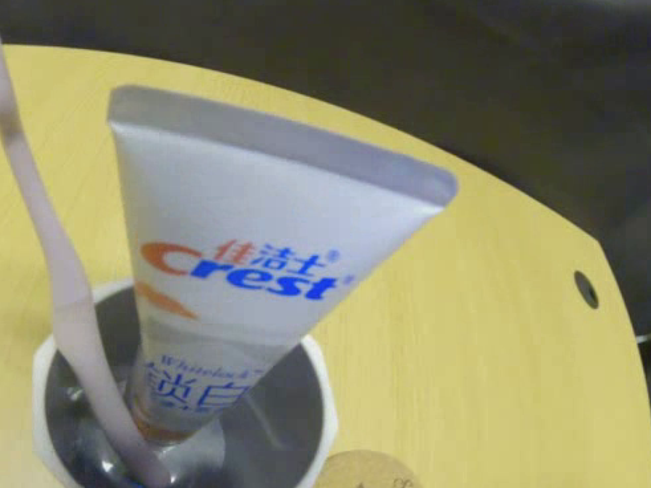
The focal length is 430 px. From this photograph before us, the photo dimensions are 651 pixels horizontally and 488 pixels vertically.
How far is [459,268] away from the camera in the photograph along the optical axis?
39.3 cm

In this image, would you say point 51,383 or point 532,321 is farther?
point 532,321

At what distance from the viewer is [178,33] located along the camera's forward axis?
0.445m

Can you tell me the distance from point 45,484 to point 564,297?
55.9 cm

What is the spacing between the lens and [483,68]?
0.488 meters

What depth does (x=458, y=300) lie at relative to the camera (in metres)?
0.360

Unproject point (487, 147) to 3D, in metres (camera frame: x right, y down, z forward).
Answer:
(0.244, -0.166, 0.585)

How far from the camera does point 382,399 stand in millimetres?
254

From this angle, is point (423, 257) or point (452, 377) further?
point (423, 257)

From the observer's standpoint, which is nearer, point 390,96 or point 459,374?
point 459,374

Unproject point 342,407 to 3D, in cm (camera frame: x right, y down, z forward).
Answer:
(1.4, 10.8, 23.7)

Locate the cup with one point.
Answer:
[184,439]

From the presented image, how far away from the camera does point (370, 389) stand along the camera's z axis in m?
0.256

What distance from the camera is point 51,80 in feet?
1.127

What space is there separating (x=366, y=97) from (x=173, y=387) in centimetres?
52.2

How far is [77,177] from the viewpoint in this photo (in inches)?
10.49

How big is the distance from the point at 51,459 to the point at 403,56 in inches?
21.76

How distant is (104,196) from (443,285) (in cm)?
28.3
